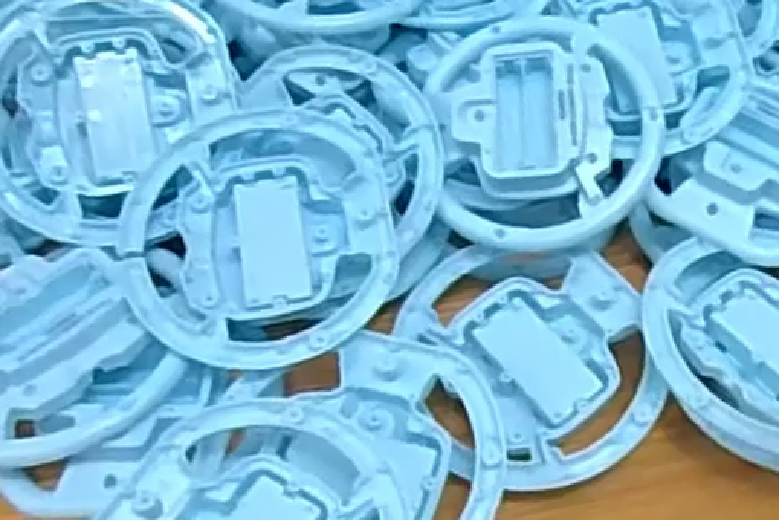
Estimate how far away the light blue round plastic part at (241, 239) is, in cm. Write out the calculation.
Opposite edges: (115, 246), (401, 246)
Real size ≈ 11.2 cm
Size in the image = 401 - 115 = 286 px
Focal length ≈ 1080 px
Distance = focal length × real size / size in the image = 1080 × 11.2 / 286 = 42.3 cm
